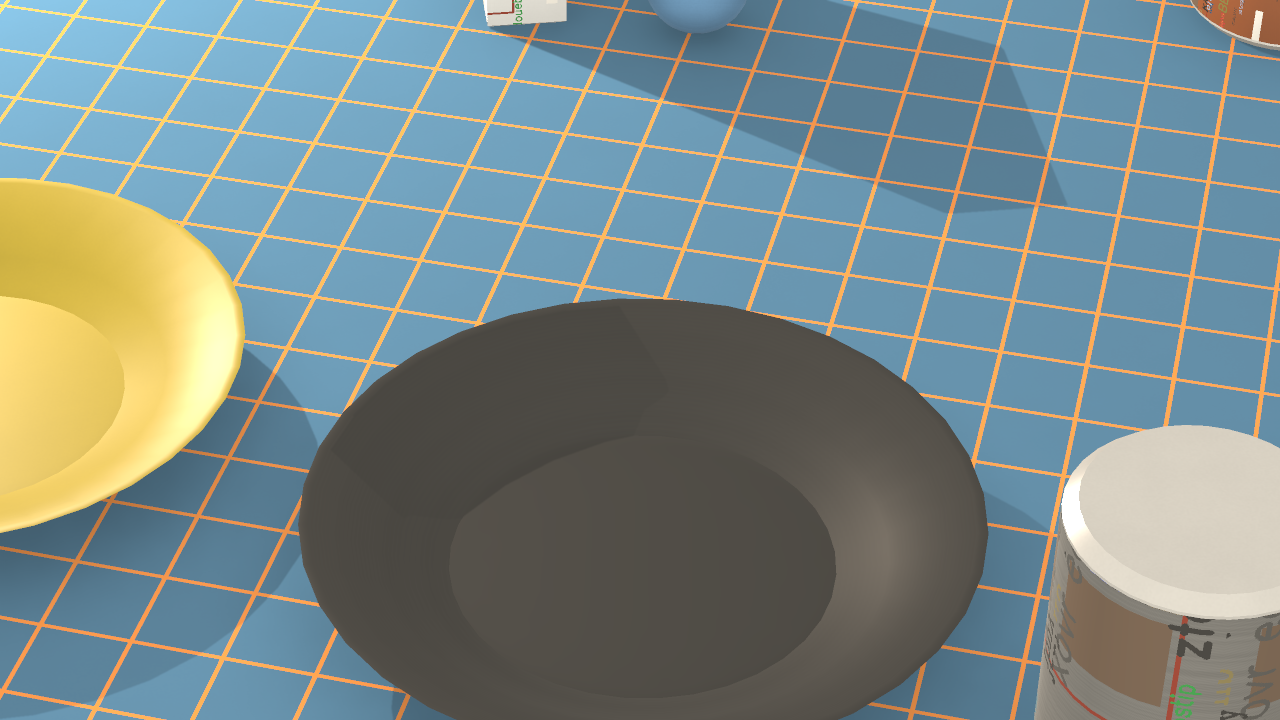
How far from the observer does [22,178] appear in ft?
3.494

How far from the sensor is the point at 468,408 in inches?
38.89

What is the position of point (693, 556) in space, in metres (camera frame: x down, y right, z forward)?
(0.060, 0.016, 0.950)

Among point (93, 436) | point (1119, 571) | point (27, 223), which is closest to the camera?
point (1119, 571)

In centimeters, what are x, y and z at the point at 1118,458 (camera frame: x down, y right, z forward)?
(2.6, 12.6, 82.5)

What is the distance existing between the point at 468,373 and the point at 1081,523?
0.255 metres

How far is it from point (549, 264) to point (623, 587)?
168mm

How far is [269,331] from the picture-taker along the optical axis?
1.040 metres

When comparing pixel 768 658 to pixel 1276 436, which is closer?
pixel 768 658

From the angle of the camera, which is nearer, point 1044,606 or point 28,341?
point 1044,606

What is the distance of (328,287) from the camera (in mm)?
1059

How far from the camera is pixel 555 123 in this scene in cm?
113.6

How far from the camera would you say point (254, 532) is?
962 mm

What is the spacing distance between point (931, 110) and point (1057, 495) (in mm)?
214

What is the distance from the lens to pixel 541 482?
0.976 metres

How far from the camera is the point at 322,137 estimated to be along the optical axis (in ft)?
3.700

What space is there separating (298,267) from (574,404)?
127 mm
